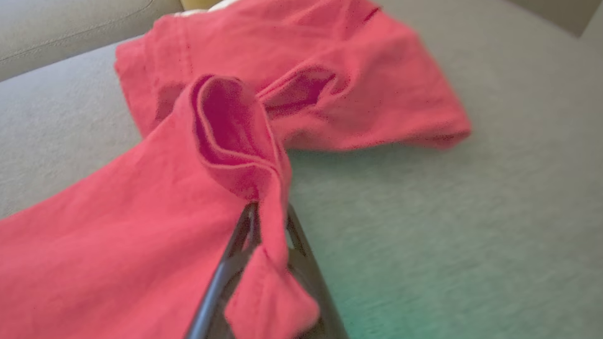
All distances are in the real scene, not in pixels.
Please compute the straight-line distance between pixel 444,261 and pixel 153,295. 11.3cm.
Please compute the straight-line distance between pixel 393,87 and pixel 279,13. 9.4cm.
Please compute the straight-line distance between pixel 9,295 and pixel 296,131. 13.1cm.
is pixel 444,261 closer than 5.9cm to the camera No.
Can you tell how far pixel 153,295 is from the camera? 9.9cm.
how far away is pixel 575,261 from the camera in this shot 13.0cm.
